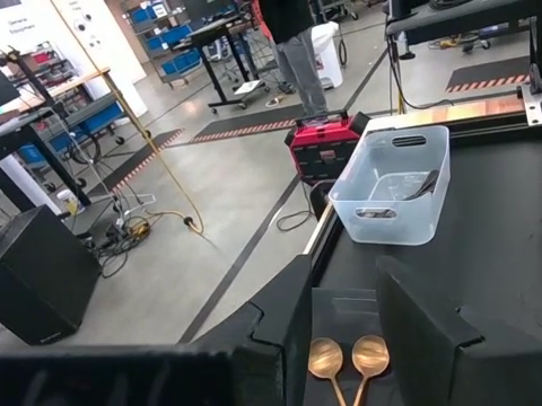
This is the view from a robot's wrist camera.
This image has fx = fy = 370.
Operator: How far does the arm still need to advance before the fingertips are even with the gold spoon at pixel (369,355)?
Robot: Estimated 0.188 m.
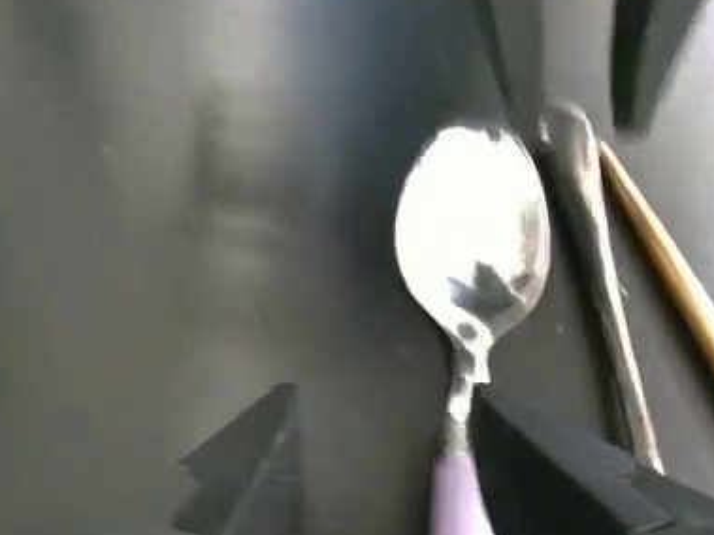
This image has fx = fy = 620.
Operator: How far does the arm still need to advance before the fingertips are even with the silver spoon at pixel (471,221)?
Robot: Estimated 0.052 m.
